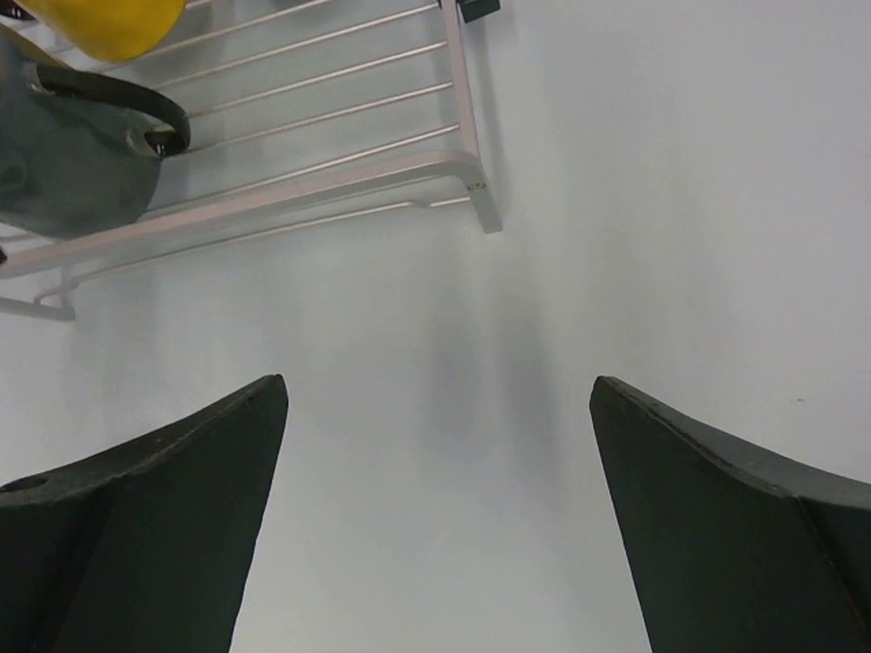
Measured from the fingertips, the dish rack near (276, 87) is 27.9 centimeters away.
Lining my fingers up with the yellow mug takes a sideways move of 18.3 centimeters left.
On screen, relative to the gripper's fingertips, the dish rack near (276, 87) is higher.
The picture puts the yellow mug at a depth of 29.5 centimeters.
